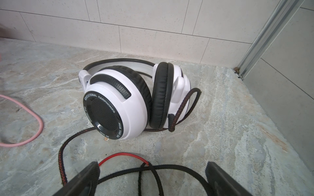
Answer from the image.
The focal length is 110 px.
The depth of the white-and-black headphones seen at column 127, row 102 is 5 inches.
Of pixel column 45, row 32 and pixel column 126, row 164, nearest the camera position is pixel column 126, row 164.
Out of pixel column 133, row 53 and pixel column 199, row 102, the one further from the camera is pixel column 133, row 53.
